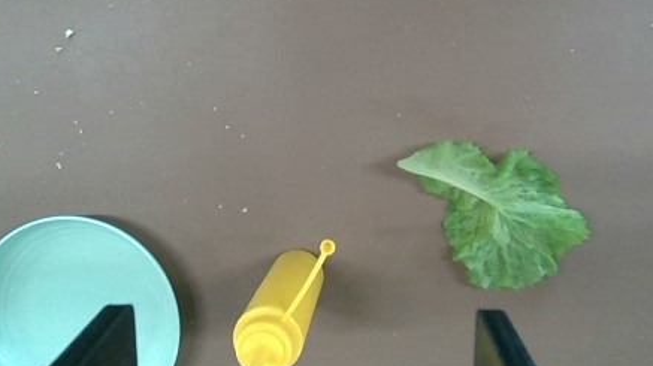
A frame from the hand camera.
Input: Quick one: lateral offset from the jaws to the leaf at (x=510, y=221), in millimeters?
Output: 151 mm right, roughly.
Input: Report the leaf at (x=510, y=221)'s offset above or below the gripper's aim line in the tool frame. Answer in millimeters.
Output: Go 72 mm down.
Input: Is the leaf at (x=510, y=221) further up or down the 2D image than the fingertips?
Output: The leaf at (x=510, y=221) is further up in the 2D image.
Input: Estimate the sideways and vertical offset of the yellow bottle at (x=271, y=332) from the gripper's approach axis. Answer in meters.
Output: You'd move 0.038 m left and 0.109 m down.
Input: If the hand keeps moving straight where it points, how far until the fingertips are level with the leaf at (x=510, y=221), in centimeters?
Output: 32.2 cm more.
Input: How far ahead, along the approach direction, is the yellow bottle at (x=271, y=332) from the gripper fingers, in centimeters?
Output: Close to 20.2 cm.
